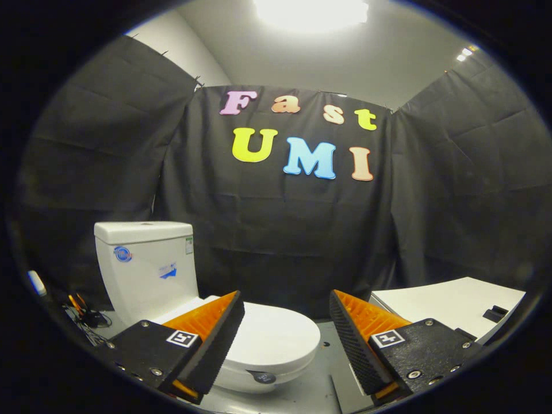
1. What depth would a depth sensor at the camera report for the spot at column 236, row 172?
Around 1.160 m.
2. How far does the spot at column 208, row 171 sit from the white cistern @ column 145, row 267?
Around 0.890 m.
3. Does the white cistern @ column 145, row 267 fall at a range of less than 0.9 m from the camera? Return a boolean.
True
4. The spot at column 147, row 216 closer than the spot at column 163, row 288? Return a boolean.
False
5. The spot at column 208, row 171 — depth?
Around 1.171 m.
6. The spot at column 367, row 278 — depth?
Around 1.045 m.
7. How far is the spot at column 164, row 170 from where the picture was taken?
Around 1.148 m.
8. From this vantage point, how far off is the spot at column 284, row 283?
Around 1.079 m.
